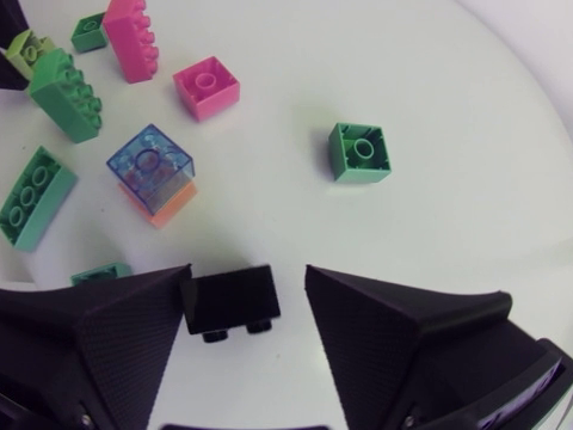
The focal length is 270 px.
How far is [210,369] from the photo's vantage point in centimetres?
13.1

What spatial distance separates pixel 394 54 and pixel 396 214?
6.38 inches

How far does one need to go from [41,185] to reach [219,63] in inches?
5.43

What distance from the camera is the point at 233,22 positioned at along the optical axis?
191mm

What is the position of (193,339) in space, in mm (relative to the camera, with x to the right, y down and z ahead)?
(-49, 70, 133)

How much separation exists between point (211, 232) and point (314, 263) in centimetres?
6.1

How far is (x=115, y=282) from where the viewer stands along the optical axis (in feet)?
0.233

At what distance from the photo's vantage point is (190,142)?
0.159 m

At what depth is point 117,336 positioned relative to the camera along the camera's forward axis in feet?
0.178

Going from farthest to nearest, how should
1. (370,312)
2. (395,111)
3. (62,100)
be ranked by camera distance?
(395,111) → (62,100) → (370,312)

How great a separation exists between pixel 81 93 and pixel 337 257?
0.612ft

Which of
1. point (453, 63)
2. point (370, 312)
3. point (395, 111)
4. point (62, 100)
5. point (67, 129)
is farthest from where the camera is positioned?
point (453, 63)

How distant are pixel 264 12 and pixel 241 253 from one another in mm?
215

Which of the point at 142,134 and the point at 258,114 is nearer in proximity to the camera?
the point at 142,134

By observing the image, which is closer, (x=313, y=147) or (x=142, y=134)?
(x=142, y=134)

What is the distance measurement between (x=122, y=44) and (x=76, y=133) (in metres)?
0.066

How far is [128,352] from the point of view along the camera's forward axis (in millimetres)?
59

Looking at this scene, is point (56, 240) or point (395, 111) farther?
point (395, 111)

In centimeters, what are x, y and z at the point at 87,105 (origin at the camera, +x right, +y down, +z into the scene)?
(-12.3, -6.8, 12.7)

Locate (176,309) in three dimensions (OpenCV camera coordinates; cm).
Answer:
(-4.2, 3.8, 9.6)

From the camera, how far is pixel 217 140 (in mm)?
162

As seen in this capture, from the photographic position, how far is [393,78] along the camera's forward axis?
20.5 cm

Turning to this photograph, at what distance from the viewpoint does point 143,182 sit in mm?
110
